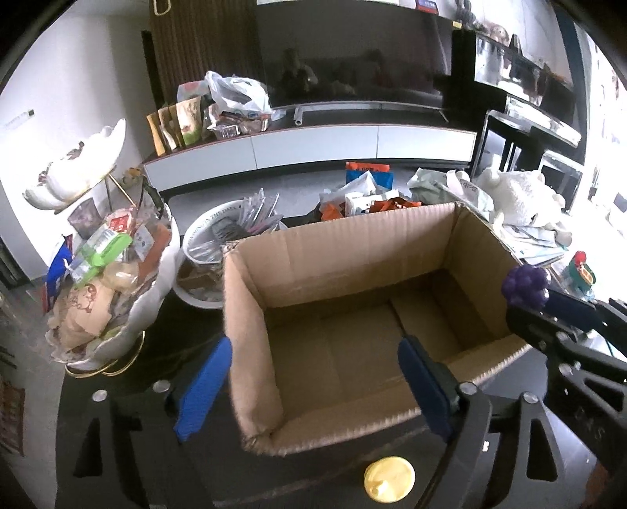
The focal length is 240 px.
Which one's nearer, the point at x=283, y=150 or the point at x=226, y=358? Answer: The point at x=226, y=358
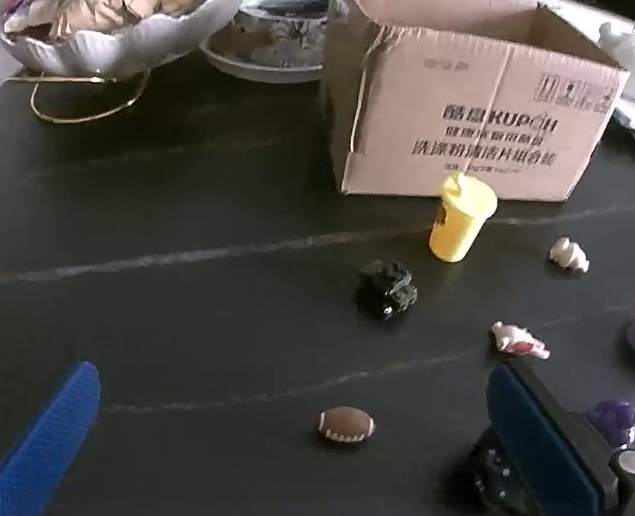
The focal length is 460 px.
Which one's nearer, the point at x=374, y=201 or the point at x=243, y=123? Answer: The point at x=374, y=201
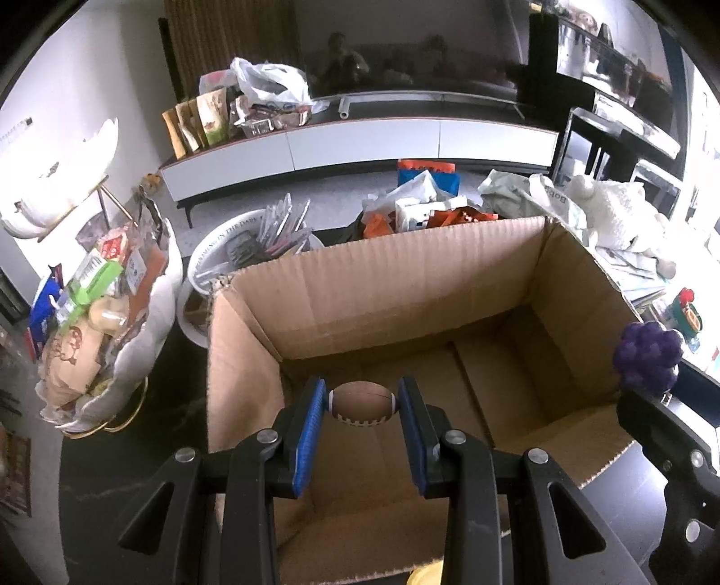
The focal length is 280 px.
Which one's nearer, the point at x=132, y=258 or the point at x=391, y=149? Answer: The point at x=132, y=258
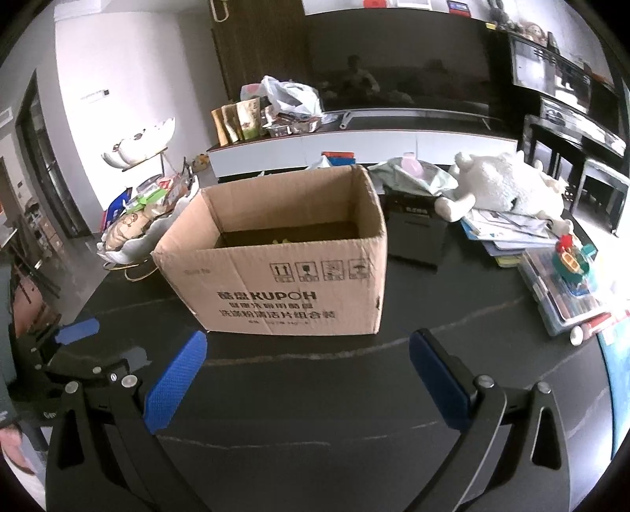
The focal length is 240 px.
Which one's nearer, the point at x=409, y=411 or the point at x=456, y=301? Answer: The point at x=409, y=411
